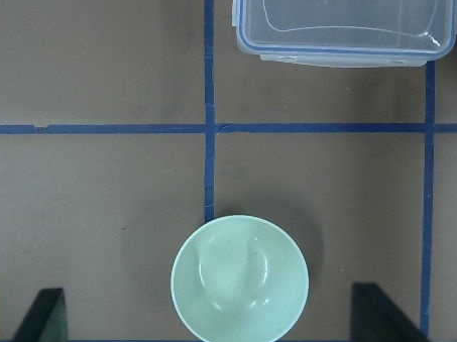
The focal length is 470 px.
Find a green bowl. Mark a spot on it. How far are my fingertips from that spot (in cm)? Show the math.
Where the fingertips would meet: at (205, 296), depth ≈ 16.0 cm
Green bowl: at (239, 275), depth ≈ 50.3 cm
Forward = object depth - fingertip depth = 50.3 - 16.0 = 34.3 cm
Right of the fingertips ≈ 6.2 cm
Down from the fingertips ≈ 10.2 cm
Straight-line distance = √(forward² + right² + down²) = √(34.3² + 6.2² + 10.2²) = 36.3 cm
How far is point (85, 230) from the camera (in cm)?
51.0
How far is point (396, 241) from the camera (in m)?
0.506
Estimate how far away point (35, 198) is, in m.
0.508
